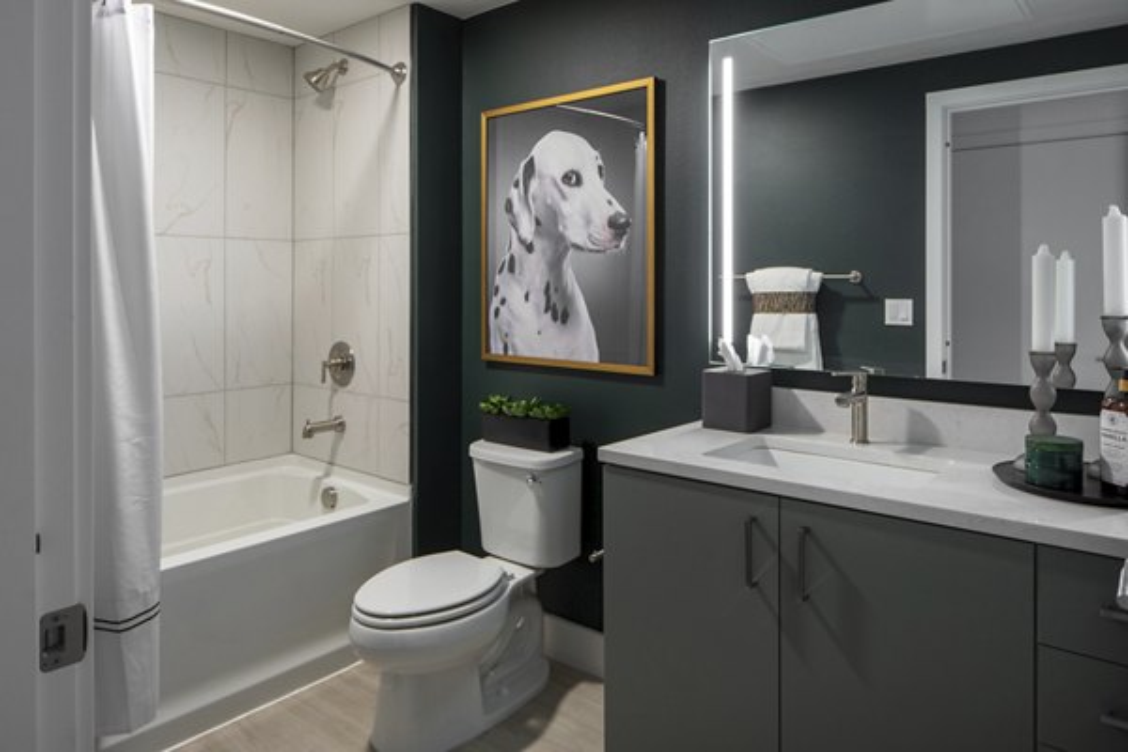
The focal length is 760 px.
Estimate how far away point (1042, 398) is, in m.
1.638
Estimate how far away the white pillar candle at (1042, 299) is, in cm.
167.7
